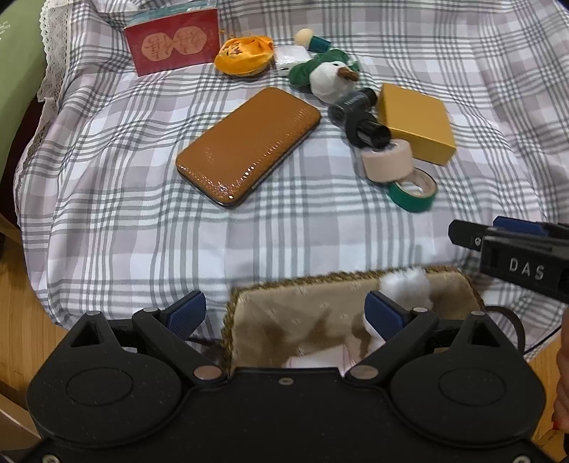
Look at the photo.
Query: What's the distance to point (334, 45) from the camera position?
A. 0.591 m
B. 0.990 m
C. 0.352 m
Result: C
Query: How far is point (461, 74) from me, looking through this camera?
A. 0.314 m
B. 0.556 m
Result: A
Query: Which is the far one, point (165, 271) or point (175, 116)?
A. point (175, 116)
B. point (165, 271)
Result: A
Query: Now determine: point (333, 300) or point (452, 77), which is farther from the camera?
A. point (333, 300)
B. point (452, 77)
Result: B
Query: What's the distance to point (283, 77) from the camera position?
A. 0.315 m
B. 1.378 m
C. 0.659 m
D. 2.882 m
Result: A
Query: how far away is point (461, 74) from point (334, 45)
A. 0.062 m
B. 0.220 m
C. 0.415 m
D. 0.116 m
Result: B
